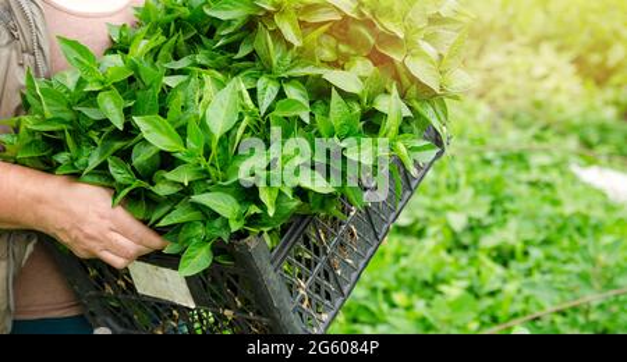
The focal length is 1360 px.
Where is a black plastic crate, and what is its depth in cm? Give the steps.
Location: (251, 277)
Opposite edges: (89, 319), (440, 155)
Size in the image = sqrt((440 - 89)^2 + (319 - 155)^2) = 387 px
Real size: about 47.7 cm
Depth = focal length * real size / size in the image = 1360 * 47.7 / 387 = 167.6 cm
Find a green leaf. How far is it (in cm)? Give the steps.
Location: (223, 110)
Opposite edges: (215, 139), (234, 81)
Size in the image = sqrt((234 - 215)^2 + (139 - 81)^2) = 61 px
Real size: about 7.0 cm
Depth = focal length * real size / size in the image = 1360 * 7.0 / 61 = 156.1 cm
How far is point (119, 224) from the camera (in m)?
1.60
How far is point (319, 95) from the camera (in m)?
1.64
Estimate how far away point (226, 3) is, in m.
1.62
